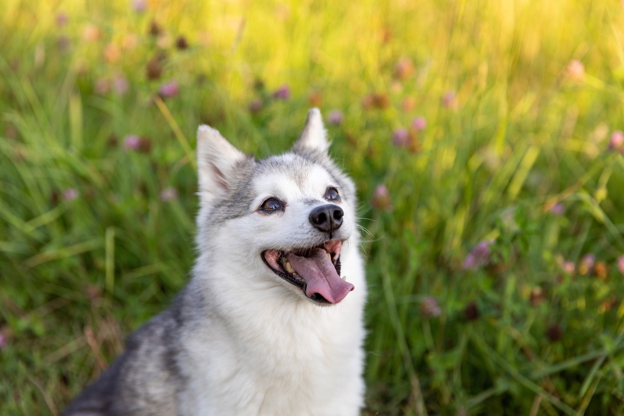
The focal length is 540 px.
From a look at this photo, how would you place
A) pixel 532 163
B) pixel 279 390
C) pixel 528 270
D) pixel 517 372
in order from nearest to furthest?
pixel 279 390, pixel 517 372, pixel 528 270, pixel 532 163

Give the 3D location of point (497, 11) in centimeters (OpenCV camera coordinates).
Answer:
(164, -174, 482)

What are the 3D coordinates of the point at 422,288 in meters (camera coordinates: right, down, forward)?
(0.80, 0.58, 3.95)

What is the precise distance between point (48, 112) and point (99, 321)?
232 centimetres

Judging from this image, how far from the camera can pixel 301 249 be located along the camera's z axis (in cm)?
278

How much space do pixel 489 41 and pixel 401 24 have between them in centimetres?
169

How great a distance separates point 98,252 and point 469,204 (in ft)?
9.86

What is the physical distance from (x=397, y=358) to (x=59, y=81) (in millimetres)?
4594

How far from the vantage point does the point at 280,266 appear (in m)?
2.83

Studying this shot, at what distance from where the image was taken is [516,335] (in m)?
3.49

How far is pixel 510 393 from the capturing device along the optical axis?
3.58 metres

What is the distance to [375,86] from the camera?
15.5 feet

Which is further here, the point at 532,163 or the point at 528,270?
the point at 532,163

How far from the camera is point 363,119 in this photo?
186 inches

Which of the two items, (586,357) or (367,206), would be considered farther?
(367,206)

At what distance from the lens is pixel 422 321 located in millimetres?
3770

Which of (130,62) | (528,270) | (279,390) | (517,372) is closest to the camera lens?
(279,390)

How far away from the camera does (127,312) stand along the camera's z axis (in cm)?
422

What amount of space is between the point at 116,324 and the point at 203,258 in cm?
156

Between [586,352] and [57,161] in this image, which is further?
[57,161]

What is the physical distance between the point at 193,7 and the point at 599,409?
5.67 m

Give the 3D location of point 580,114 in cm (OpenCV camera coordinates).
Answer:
(267, -93, 544)

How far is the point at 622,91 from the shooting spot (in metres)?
3.92
